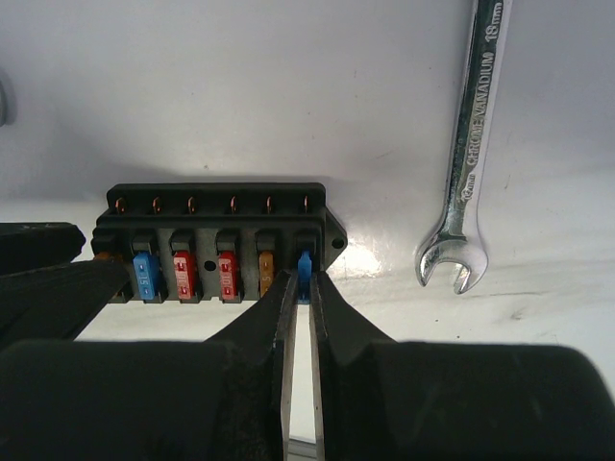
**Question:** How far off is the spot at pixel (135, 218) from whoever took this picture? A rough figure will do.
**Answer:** 15 cm or so.

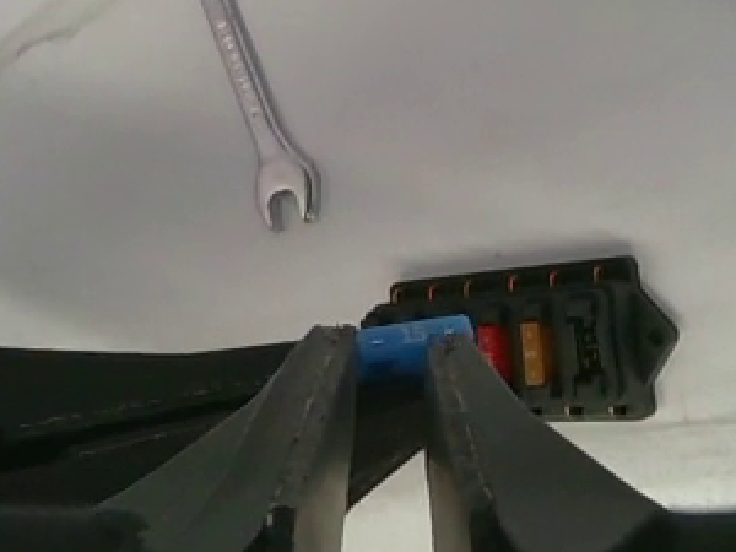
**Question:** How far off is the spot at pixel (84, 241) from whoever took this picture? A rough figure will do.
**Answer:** 48 cm or so.

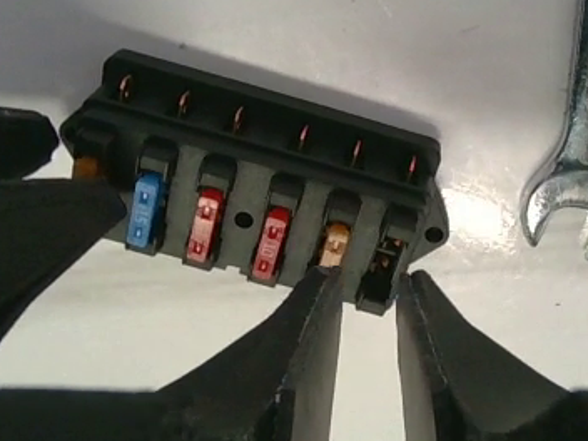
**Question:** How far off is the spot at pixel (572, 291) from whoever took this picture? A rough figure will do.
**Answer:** 20 cm or so.

